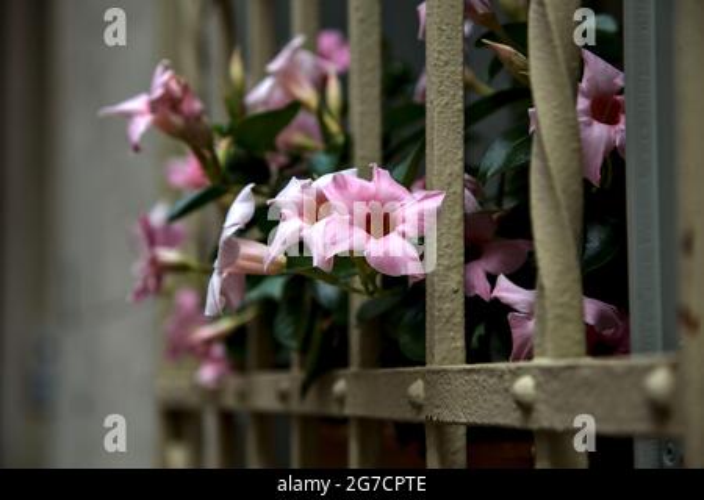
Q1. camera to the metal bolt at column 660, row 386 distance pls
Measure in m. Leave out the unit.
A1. 0.860

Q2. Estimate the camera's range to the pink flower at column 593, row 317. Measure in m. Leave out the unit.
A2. 1.035

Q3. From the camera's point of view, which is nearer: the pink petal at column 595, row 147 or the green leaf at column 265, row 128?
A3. pink petal

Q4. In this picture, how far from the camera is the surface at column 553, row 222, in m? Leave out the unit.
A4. 0.957

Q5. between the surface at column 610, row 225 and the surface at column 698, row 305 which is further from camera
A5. surface at column 610, row 225

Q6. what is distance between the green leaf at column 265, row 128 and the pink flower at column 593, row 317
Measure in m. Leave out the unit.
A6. 0.362

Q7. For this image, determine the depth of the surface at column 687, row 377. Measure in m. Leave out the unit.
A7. 0.852

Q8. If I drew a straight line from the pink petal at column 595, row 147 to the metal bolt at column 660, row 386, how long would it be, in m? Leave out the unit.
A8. 0.199

